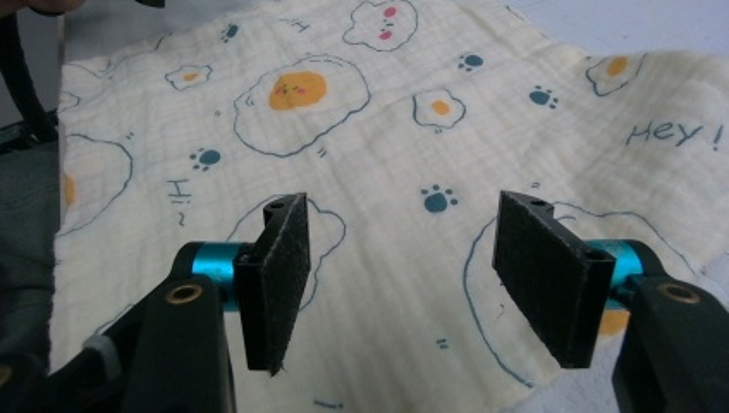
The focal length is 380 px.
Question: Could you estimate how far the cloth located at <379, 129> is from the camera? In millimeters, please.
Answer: approx. 191 mm

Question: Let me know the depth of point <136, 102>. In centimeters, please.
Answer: approx. 23.0 cm

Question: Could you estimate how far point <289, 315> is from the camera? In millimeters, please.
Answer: approx. 72 mm

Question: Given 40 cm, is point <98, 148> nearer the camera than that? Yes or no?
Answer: yes

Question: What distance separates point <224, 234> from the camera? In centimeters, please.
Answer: approx. 16.3 cm

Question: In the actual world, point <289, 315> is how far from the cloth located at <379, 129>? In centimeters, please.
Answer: approx. 13.5 cm

